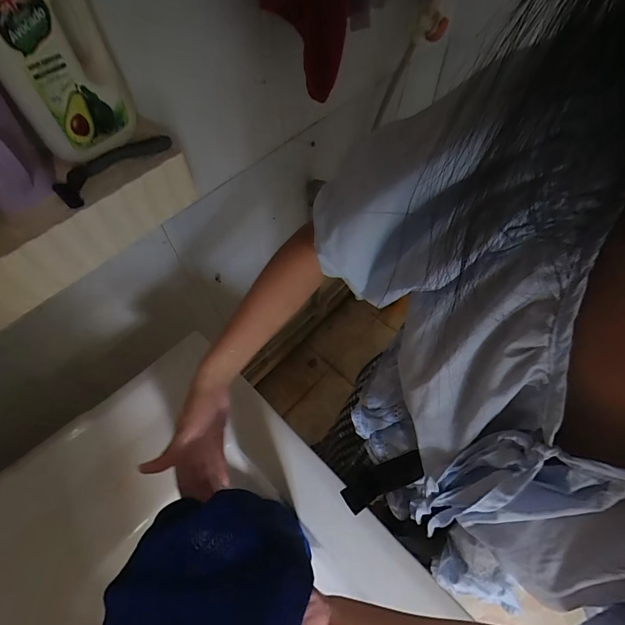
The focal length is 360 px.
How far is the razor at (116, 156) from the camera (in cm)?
41.0
